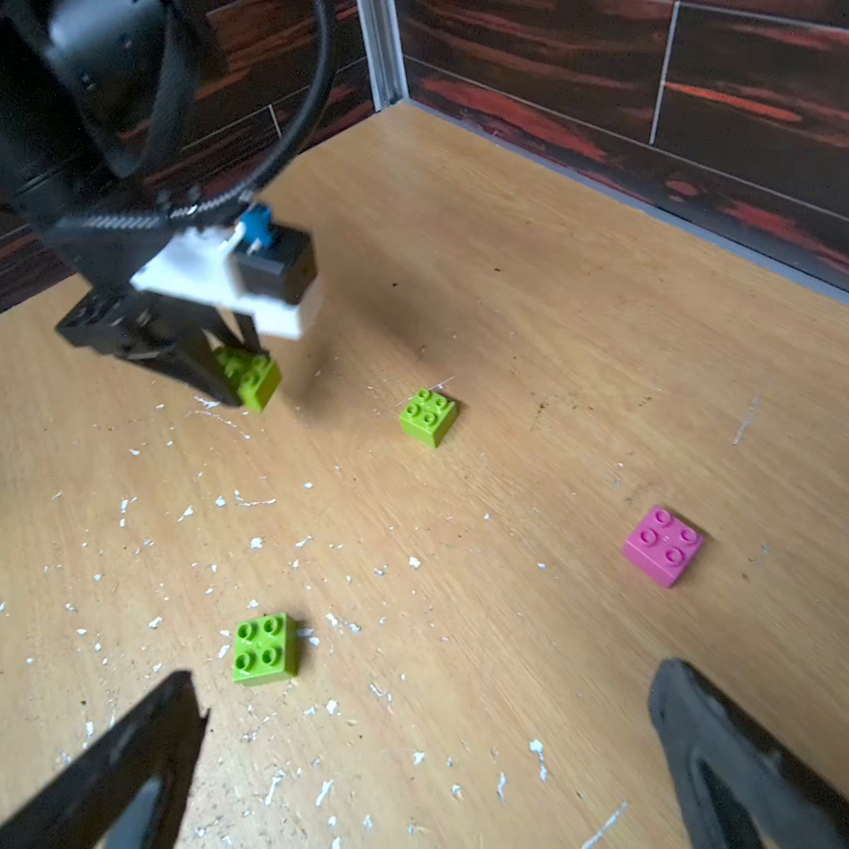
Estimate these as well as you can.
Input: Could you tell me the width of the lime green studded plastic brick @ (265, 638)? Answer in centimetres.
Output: 4
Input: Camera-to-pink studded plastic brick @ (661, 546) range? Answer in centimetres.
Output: 28
